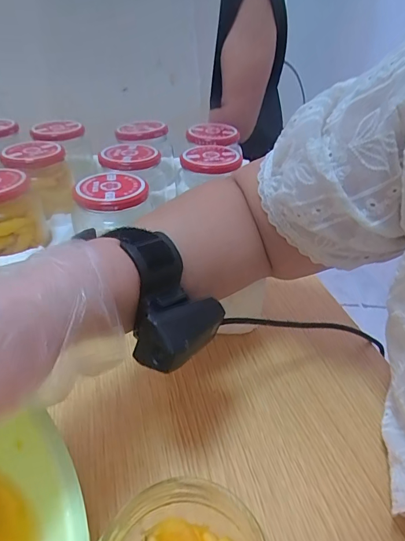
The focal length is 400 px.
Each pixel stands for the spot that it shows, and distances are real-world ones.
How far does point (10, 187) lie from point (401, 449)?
0.399 metres

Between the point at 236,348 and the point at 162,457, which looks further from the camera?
the point at 236,348

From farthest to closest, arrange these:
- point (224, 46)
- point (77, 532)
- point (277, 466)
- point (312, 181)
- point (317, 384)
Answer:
point (224, 46)
point (317, 384)
point (277, 466)
point (312, 181)
point (77, 532)

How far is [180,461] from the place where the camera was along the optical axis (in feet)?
0.994

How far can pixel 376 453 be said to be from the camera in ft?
1.056

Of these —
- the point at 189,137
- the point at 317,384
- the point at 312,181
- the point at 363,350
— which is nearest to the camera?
the point at 312,181

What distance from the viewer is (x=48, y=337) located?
0.196 metres

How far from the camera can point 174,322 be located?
25.4 cm

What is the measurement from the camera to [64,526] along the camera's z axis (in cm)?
21.4

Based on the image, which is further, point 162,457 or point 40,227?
point 40,227

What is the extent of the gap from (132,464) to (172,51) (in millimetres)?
631

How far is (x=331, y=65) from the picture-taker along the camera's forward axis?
38.86 inches

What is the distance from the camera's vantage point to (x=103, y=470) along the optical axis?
0.293 metres

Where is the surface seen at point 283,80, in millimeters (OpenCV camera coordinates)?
(183, -429, 908)

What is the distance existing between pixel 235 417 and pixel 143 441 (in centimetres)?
7.8

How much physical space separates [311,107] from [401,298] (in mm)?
152

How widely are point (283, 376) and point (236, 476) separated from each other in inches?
4.25

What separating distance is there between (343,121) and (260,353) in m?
0.221

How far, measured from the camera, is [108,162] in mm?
442

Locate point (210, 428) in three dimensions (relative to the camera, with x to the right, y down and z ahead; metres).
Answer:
(0.006, 0.128, 0.326)

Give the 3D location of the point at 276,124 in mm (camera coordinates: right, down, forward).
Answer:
(172, -341, 939)

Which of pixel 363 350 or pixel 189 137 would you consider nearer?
pixel 363 350

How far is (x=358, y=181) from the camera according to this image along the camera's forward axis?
26.8cm
